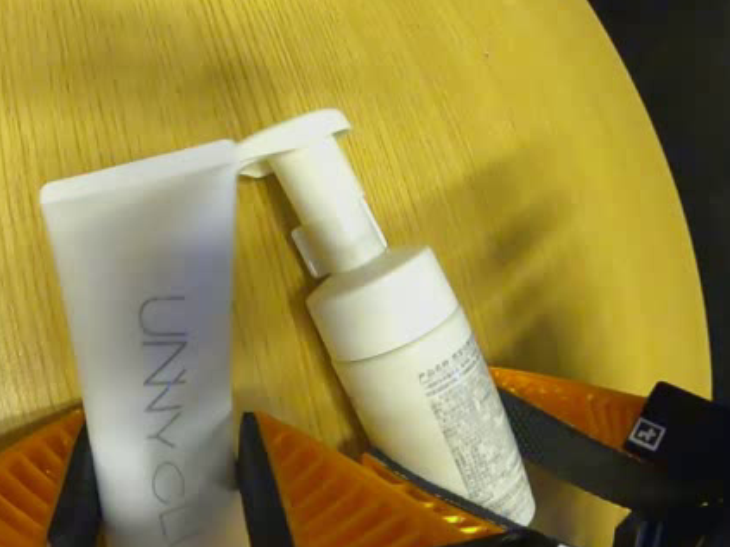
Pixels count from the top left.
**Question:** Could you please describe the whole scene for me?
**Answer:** Two white toiletry-style containers, one with a pump top and one a flat-ended tube with grey lettering, are on a light wooden surface with a curved edge. Orange ribbed gripper fingers with black parts reach in from the bottom of the view, and the area beyond the surface is dark.

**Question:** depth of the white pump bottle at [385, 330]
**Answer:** approx. 0.173 m

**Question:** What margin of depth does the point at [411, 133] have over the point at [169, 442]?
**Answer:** approx. 0.144 m

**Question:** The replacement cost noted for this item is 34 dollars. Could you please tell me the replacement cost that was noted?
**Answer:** The noted replacement cost is 34 dollars.

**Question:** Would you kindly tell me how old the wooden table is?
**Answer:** The photo can't show its age.

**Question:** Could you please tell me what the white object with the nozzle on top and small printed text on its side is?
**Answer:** A pump bottle

